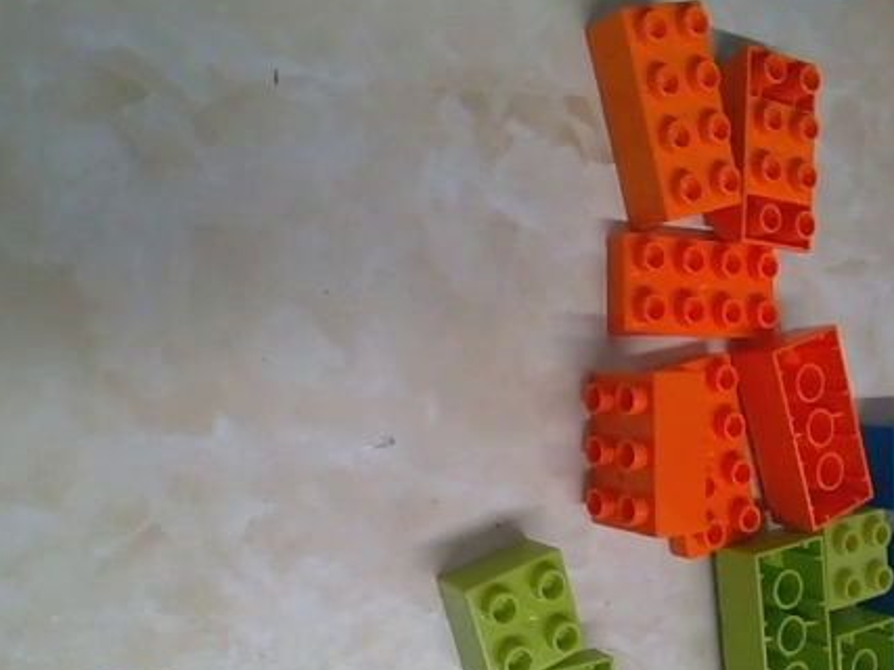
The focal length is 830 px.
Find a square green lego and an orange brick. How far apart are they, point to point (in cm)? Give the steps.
Square green lego: pixel (511, 614), depth ~ 22.5 cm
Orange brick: pixel (656, 70), depth ~ 24.3 cm
Difference in the image plane ~ 16.3 cm
Depth difference = 24.3 - 22.5 = 1.8 cm
Distance = sqrt(difference in the image plane**2 + depth difference**2) = sqrt(16.3**2 + 1.8**2) = 16.4 cm
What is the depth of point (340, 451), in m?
0.224
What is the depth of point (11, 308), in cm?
18.7
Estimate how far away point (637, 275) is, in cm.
25.6
